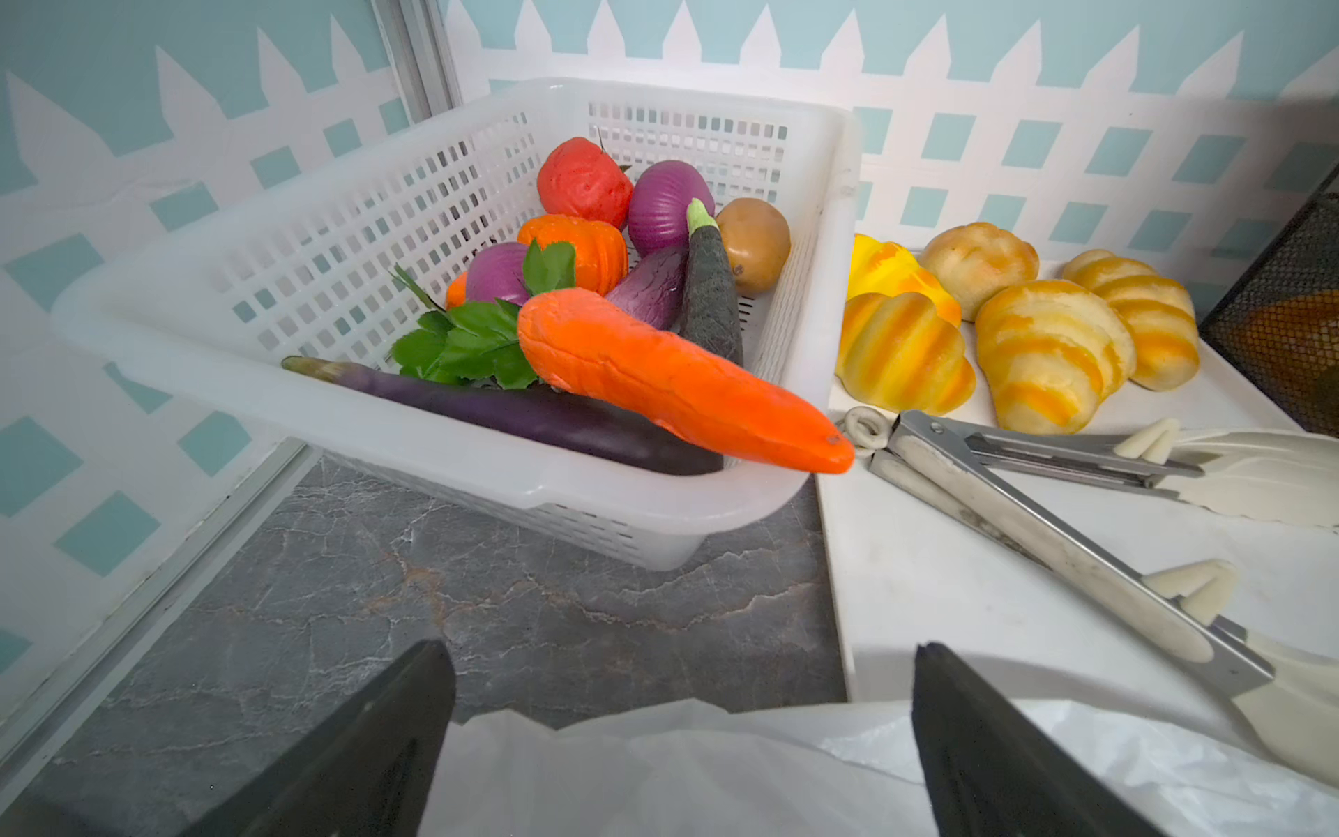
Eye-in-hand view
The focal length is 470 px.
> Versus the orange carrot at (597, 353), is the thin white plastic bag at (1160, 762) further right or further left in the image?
right
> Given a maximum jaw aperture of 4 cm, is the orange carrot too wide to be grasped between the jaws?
Nope
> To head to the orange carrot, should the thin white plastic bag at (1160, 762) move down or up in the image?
up
